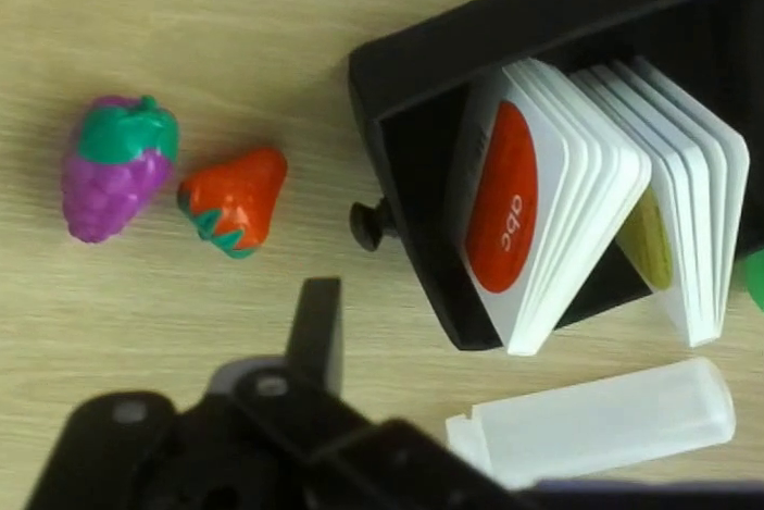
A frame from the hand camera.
3.9 in of clearance, enough for the toy strawberry?
Yes.
How far into the scene is the toy strawberry, counting from the camera? (Unit: inches)
13.6 in.
